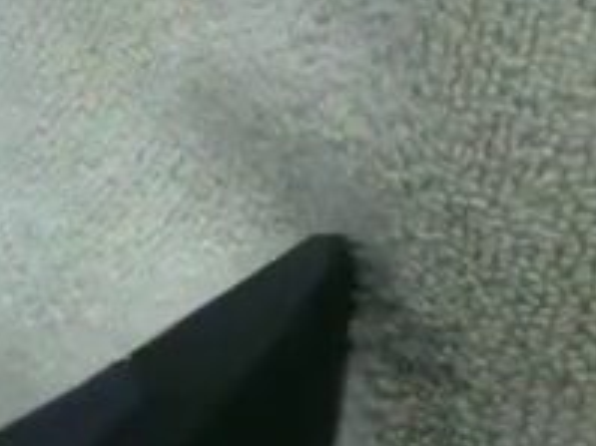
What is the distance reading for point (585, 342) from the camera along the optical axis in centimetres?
9.1

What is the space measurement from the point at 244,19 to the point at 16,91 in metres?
0.05

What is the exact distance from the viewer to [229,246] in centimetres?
12.7

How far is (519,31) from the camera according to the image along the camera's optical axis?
0.10m

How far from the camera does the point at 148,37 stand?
0.484 ft

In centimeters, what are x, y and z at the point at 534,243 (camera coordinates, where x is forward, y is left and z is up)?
(9.4, -2.3, -0.2)

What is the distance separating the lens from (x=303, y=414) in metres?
0.09

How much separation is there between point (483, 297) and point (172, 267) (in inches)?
1.98

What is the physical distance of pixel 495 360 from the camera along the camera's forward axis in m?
0.10

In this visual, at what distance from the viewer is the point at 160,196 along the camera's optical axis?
5.42 inches

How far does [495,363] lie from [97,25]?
0.298ft

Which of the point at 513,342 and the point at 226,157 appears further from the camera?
the point at 226,157

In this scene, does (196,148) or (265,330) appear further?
(196,148)

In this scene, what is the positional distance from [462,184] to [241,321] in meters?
0.03

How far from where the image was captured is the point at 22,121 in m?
0.17

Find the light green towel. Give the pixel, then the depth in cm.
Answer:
(262, 136), 12.4 cm

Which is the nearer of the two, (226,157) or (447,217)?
(447,217)

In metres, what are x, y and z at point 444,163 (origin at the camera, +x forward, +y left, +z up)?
(0.101, -0.015, 0.006)
